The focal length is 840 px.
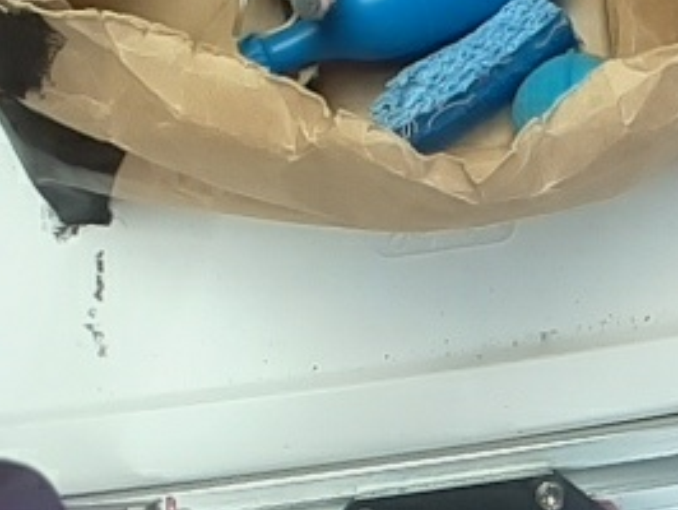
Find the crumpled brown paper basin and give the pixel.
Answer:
[228, 169]

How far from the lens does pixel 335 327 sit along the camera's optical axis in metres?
0.289

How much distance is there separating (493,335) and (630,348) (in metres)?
0.047

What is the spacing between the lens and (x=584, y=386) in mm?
283

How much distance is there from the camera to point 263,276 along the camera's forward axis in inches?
11.47

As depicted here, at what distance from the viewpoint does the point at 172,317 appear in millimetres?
293

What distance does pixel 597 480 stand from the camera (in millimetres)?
281

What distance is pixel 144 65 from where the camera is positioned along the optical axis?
0.596ft

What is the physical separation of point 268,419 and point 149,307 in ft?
0.185

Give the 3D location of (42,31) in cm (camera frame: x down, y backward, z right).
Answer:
(-4.9, -18.4, -6.6)

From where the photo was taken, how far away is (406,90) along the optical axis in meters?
0.261

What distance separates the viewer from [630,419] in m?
0.285

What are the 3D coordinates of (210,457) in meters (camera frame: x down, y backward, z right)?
(0.069, -0.289, -0.044)
